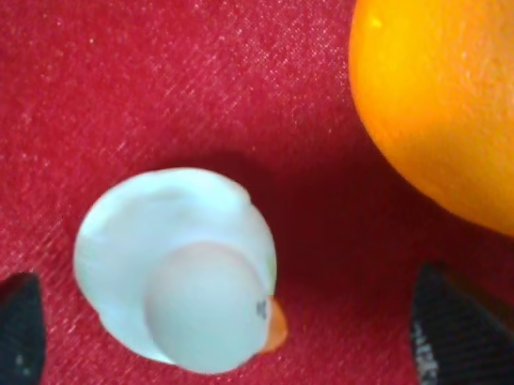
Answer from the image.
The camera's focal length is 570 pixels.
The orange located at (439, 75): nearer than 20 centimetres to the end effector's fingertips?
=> yep
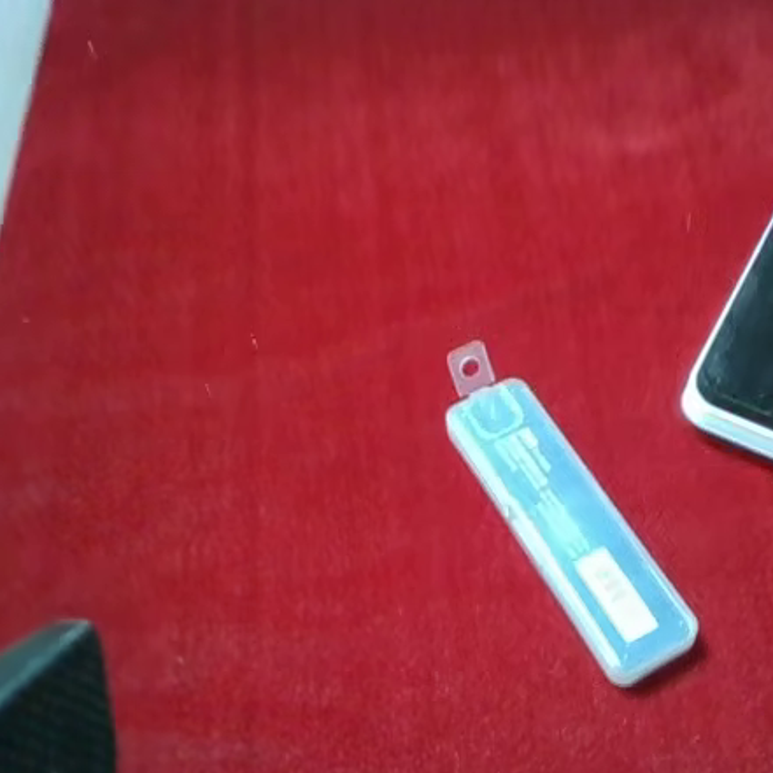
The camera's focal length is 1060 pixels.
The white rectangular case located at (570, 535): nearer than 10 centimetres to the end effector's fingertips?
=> nope
